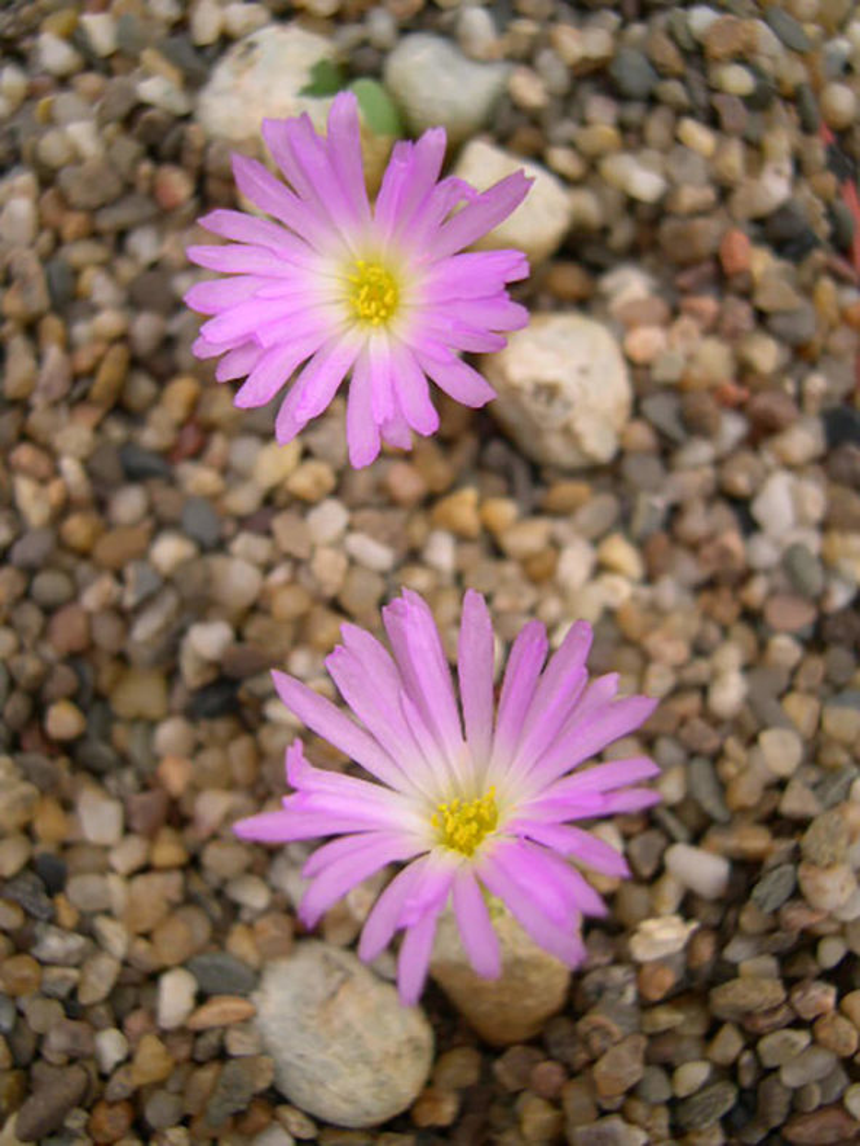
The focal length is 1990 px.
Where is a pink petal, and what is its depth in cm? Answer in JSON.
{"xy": [476, 674], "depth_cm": 12.8}
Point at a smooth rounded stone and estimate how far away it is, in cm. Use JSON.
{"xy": [341, 1037], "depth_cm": 14.1}
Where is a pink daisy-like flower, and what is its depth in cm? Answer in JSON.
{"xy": [460, 786], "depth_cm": 13.2}
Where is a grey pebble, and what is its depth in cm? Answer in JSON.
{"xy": [221, 973], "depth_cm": 14.6}
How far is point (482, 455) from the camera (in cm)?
16.7
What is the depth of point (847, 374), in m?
0.170
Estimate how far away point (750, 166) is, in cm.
16.9
